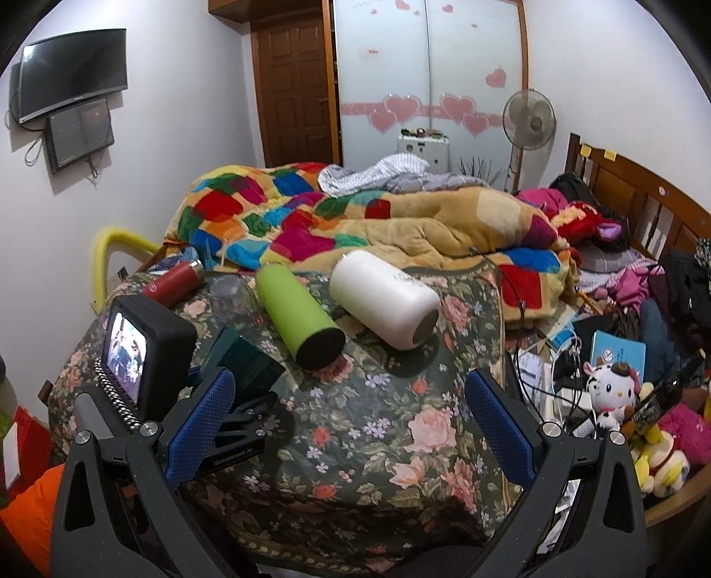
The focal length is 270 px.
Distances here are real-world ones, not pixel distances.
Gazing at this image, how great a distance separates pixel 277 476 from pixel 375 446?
0.341 feet

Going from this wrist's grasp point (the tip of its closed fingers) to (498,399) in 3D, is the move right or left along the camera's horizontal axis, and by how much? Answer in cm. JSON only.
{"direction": "right", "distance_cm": 5.6}

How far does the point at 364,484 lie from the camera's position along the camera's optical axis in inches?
8.43

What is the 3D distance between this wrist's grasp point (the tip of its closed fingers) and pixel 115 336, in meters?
0.16

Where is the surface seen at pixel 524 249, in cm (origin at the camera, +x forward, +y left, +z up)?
(59.5, -45.6, 11.4)

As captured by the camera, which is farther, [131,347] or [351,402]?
[351,402]

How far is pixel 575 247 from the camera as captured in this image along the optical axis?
69.1 cm

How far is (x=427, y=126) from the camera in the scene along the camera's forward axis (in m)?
1.72

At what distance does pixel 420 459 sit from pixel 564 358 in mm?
407

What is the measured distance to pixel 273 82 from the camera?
2060 millimetres

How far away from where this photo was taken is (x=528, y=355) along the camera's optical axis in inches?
18.38

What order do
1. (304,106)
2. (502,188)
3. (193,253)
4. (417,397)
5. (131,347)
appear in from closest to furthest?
1. (131,347)
2. (417,397)
3. (193,253)
4. (502,188)
5. (304,106)

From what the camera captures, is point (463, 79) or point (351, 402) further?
point (463, 79)

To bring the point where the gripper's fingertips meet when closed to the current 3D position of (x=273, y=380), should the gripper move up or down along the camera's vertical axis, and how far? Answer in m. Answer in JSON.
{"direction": "down", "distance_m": 0.042}

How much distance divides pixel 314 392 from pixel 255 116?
2.94 metres

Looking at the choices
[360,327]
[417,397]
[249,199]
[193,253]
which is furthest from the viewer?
[249,199]

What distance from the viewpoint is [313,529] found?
0.849 ft

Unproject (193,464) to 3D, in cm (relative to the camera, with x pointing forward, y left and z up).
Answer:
(7.1, 5.4, -6.0)

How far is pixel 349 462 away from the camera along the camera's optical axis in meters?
0.23

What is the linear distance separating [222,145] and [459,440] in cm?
255.3

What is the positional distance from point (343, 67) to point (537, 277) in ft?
6.48

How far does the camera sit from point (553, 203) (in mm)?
936

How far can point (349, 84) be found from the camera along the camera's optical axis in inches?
63.43

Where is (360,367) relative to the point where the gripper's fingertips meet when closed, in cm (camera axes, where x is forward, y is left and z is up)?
(18.9, -1.5, -5.1)

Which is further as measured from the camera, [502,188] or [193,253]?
[502,188]

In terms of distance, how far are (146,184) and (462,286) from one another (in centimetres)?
172.4

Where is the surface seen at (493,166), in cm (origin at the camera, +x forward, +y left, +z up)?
(178.1, -115.4, 100.2)
